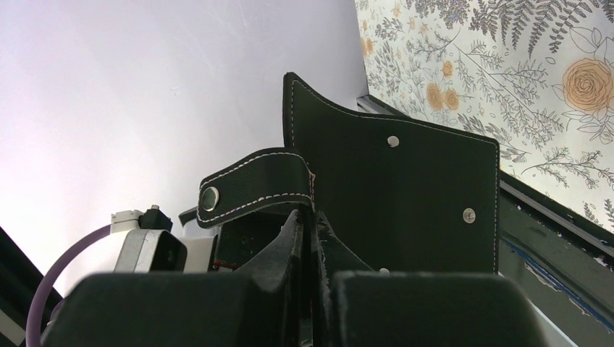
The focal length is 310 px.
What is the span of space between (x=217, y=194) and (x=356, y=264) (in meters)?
0.065

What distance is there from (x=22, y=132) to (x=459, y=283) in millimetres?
885

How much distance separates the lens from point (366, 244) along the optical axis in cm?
16.7

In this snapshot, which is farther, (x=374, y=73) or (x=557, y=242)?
(x=374, y=73)

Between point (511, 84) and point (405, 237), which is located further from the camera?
point (511, 84)

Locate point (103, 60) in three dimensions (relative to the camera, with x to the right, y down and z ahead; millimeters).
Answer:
(-417, -237, 627)

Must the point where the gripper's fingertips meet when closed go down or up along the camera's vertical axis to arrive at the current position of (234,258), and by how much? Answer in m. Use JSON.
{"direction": "down", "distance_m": 0.041}

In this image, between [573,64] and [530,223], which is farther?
[530,223]

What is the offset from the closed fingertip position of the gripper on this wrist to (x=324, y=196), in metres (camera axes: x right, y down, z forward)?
(0.008, -0.008, 0.009)

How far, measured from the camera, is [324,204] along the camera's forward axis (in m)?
0.158

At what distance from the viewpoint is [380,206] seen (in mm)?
174

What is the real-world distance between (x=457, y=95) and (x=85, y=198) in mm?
825

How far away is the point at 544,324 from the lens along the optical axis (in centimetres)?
36.3

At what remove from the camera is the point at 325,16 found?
2.231 feet

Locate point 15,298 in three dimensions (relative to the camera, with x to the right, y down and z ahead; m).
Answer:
(-1.930, 0.795, 2.036)

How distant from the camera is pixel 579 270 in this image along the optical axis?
292 millimetres

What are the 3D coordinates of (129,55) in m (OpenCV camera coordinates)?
(-0.368, -0.249, 0.632)

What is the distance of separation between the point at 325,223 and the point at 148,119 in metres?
0.699

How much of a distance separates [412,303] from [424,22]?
450mm

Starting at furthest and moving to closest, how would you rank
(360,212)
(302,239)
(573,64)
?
1. (573,64)
2. (360,212)
3. (302,239)

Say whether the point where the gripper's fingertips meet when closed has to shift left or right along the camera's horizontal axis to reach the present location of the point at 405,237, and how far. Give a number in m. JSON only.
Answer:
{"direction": "right", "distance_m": 0.054}

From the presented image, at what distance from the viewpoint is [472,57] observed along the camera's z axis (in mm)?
339

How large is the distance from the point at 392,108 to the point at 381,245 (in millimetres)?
469

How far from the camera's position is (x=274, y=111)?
2.474ft

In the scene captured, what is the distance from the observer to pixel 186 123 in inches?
28.38

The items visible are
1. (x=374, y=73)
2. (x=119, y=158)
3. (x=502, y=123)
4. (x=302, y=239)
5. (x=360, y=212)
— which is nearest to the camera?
(x=302, y=239)

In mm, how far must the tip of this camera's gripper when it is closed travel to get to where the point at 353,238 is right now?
32
